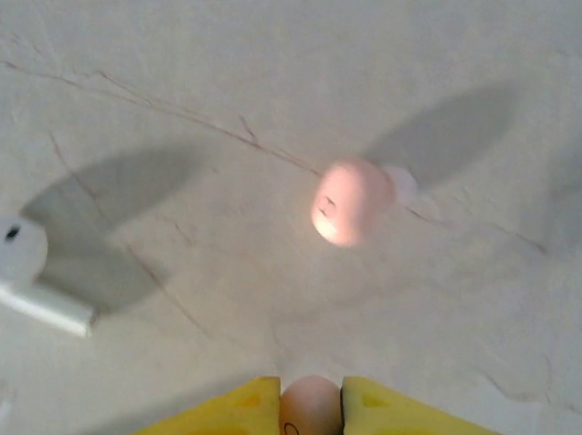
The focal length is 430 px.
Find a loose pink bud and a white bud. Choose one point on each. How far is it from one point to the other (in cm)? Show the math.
Loose pink bud: at (352, 201), depth ~ 10.1 cm
White bud: at (18, 261), depth ~ 9.1 cm
Offset in the image plane ~ 7.3 cm
Depth offset = 10.1 - 9.1 = 1.0 cm
Straight-line distance = sqrt(offset in the image plane**2 + depth offset**2) = sqrt(7.3**2 + 1.0**2) = 7.4 cm
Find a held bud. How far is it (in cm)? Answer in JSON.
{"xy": [311, 433], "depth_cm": 8.6}
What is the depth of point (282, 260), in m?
0.115
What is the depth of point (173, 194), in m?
0.104
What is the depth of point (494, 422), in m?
0.150
